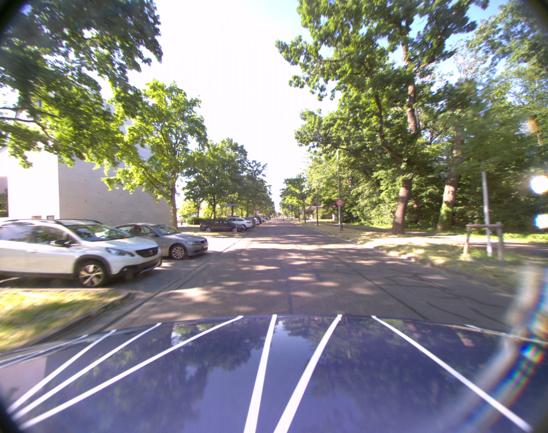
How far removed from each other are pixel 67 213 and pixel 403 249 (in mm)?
28735

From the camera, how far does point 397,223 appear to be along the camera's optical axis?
12601 mm

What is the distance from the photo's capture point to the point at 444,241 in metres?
10.7

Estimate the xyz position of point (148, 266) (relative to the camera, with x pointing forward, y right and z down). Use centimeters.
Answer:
(509, -335, 125)

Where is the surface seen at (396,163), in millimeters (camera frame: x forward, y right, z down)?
(12396, 7813, -3525)

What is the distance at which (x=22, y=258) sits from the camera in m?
4.28

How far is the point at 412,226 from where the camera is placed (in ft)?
59.7

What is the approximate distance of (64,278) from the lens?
4.27 m

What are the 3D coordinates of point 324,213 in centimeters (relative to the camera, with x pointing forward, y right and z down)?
(6845, 1755, -174)

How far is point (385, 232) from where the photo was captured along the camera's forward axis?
16678 millimetres

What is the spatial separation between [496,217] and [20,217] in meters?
41.1

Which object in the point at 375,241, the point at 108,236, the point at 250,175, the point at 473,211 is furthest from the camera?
the point at 250,175

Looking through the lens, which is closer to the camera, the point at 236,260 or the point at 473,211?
the point at 236,260

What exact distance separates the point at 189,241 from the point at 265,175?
33.0 m

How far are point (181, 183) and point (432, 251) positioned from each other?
61.5 feet

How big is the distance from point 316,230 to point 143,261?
20.4 metres

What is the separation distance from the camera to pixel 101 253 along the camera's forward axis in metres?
4.38

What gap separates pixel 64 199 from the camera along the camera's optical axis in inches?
752

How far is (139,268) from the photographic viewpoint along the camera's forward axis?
473 centimetres

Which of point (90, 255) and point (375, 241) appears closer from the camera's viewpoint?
point (90, 255)

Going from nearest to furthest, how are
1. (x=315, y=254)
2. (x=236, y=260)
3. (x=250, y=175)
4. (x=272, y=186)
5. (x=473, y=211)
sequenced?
1. (x=236, y=260)
2. (x=315, y=254)
3. (x=473, y=211)
4. (x=250, y=175)
5. (x=272, y=186)

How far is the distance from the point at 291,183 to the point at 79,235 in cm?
4023
